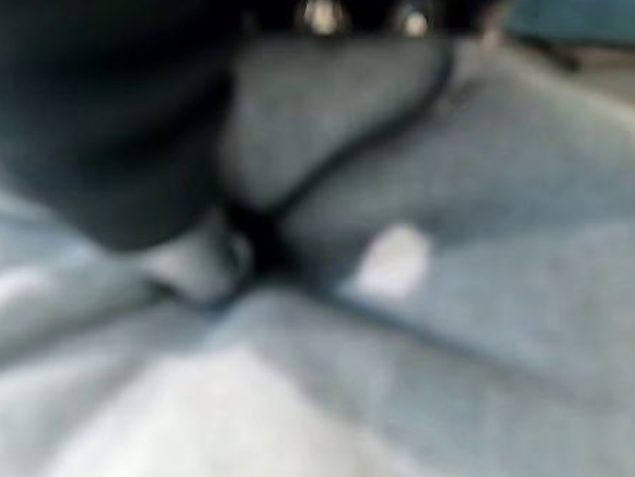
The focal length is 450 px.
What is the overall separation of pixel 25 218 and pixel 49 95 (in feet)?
0.149

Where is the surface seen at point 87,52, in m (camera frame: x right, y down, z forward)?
(-0.029, -0.023, 0.057)

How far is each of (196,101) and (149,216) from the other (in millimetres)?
22

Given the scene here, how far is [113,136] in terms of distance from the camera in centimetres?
6.7

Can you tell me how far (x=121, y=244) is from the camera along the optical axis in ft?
0.271

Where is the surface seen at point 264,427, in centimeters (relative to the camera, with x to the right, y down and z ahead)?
(-0.9, 3.2, 8.0)

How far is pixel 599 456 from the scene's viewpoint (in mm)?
88

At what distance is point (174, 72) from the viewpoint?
65mm

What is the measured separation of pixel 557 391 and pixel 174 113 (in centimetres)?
9.0

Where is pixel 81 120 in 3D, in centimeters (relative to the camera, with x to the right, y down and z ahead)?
(-3.2, -1.6, 6.3)

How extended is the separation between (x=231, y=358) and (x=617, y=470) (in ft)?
0.251

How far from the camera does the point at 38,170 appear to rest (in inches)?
2.79

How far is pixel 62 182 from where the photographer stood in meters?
0.073

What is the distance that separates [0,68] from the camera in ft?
0.183

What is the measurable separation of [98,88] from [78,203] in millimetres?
24

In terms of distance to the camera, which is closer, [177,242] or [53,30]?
[53,30]

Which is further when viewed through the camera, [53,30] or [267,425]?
[267,425]

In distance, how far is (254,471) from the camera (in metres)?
0.078

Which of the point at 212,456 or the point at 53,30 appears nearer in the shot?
the point at 53,30

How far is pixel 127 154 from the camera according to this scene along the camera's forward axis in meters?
0.072
